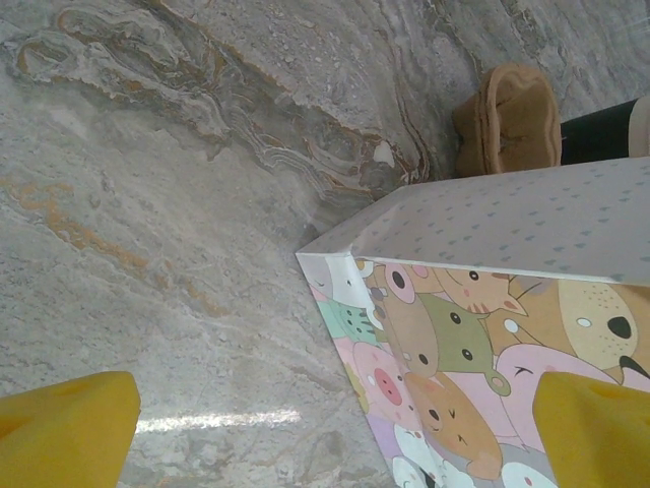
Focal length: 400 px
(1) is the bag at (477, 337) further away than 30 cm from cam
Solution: no
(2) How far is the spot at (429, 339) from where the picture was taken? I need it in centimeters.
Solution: roughly 19.1 cm
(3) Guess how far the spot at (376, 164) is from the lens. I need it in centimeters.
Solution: roughly 29.7 cm
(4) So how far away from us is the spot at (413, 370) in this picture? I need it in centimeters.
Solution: roughly 21.4 cm
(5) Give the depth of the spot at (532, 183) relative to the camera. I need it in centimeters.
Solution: roughly 18.8 cm
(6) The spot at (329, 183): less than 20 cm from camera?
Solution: no
